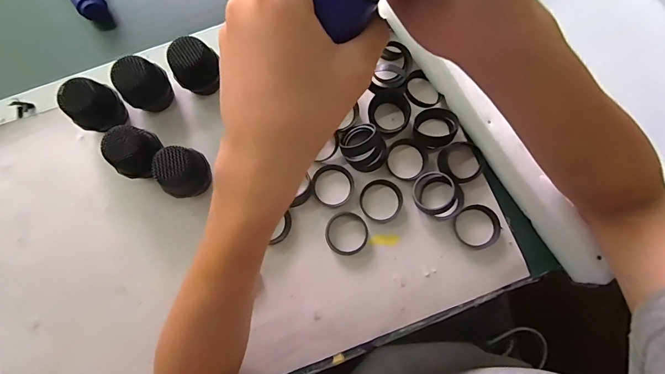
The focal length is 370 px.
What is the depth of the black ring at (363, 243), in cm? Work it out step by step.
Edges: (324, 233), (368, 233)
Real size: about 4.5 cm
Apparent size = 368 - 324 = 44 px
Distance = focal length * real size / apparent size = 370 * 4.5 / 44 = 37.8 cm
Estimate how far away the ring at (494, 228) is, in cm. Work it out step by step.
Edges: (452, 228), (501, 228)
Real size: about 5.0 cm
Apparent size = 501 - 452 = 49 px
Distance = focal length * real size / apparent size = 370 * 5.0 / 49 = 37.8 cm
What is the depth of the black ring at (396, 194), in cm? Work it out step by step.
Edges: (381, 179), (381, 223)
Real size: about 4.7 cm
Apparent size = 223 - 179 = 44 px
Distance = focal length * real size / apparent size = 370 * 4.7 / 44 = 39.5 cm
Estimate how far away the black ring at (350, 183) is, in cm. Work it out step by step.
Edges: (333, 164), (333, 208)
Real size: about 4.7 cm
Apparent size = 208 - 164 = 44 px
Distance = focal length * real size / apparent size = 370 * 4.7 / 44 = 39.5 cm
